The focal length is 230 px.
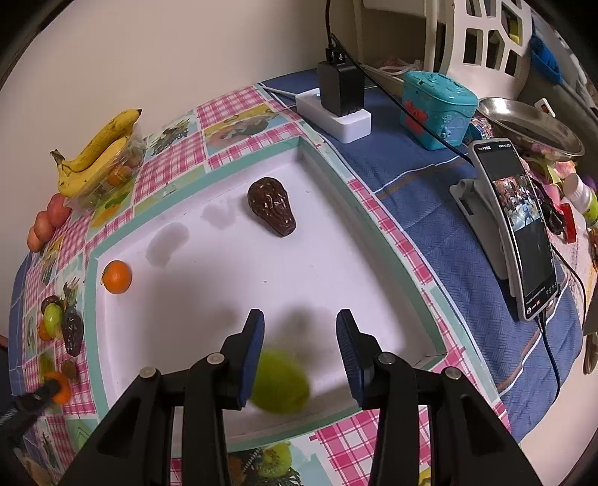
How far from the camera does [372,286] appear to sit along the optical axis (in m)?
0.167

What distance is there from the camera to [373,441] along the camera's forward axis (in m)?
0.116

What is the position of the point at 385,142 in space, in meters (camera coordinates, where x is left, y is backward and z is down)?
(-0.107, -0.240, -0.139)

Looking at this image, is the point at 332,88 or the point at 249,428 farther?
the point at 332,88

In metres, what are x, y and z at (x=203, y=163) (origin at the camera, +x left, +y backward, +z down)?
(0.121, -0.260, -0.120)

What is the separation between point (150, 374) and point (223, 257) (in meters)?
0.140

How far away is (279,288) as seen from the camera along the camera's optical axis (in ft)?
0.582

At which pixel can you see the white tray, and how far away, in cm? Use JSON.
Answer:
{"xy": [336, 268], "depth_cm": 17.7}

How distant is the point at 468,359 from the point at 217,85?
582 mm

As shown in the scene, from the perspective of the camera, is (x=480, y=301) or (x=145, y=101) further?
(x=145, y=101)

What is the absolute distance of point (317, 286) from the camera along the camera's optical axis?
17.4cm

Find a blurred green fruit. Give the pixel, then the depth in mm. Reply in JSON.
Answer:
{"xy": [279, 382], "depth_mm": 146}

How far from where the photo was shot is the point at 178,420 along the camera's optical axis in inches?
5.36

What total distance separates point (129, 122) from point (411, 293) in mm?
459

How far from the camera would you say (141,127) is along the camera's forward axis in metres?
0.354

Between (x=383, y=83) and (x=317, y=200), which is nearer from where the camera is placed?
(x=317, y=200)

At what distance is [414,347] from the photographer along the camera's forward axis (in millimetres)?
141

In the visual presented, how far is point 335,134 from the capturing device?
25.2 centimetres

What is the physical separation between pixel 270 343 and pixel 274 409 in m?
0.051
